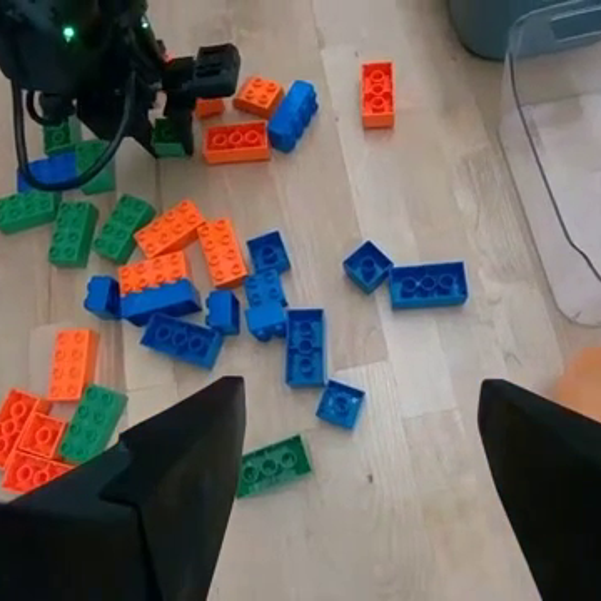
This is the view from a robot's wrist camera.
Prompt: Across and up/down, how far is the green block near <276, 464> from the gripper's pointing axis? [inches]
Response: The alignment correction needed for the green block near <276, 464> in the gripper's frame is 1.7 in to the left and 8.3 in down.

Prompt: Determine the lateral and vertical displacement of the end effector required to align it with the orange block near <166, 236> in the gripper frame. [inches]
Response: Move the gripper 6.0 in to the left and 2.5 in down.

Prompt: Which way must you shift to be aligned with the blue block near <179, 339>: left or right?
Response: Hmm, left.

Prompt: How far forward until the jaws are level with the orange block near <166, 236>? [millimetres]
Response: About 400 mm, forward only.

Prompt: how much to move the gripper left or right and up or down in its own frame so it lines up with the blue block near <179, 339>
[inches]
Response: Aligning the claw with the blue block near <179, 339> in the gripper frame takes 5.2 in to the left and 5.5 in down.

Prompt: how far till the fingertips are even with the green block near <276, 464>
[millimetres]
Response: Close to 258 mm.

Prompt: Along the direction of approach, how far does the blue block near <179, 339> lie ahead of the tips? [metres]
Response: 0.337 m ahead.

